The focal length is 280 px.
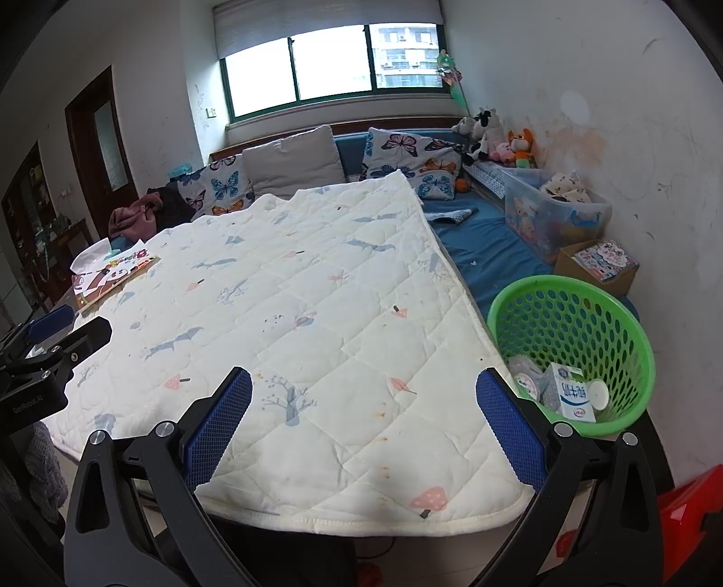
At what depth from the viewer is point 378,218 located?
0.511 metres

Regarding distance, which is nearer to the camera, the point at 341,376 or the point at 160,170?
the point at 341,376

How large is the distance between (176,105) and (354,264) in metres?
2.154

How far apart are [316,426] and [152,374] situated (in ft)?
0.752

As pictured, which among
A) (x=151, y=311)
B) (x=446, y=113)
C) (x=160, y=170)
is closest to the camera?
(x=151, y=311)

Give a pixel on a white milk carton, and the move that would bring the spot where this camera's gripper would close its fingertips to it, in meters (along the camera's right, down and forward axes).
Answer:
(572, 394), offset (0.288, 0.108, 0.157)

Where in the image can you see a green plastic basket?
(632, 334)

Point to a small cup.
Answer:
(599, 392)

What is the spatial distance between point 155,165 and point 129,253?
5.662ft

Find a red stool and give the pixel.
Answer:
(686, 501)

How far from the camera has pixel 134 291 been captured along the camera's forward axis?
43.9cm

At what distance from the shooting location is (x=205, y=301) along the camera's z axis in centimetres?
36.7

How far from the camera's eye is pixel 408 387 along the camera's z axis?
231 mm

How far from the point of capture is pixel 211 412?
6.9 cm

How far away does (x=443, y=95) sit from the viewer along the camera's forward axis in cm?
192.8

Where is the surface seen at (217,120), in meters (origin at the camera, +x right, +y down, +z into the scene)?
(-1.281, -1.489, 1.839)

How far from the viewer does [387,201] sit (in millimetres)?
572

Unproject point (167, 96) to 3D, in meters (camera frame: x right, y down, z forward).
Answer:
(-1.475, -1.461, 1.298)

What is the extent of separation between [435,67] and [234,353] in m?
2.765

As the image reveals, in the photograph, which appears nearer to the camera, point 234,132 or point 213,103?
point 213,103

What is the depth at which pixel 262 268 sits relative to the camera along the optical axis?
42.0 centimetres

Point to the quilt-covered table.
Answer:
(316,317)

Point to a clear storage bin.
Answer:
[550,217]
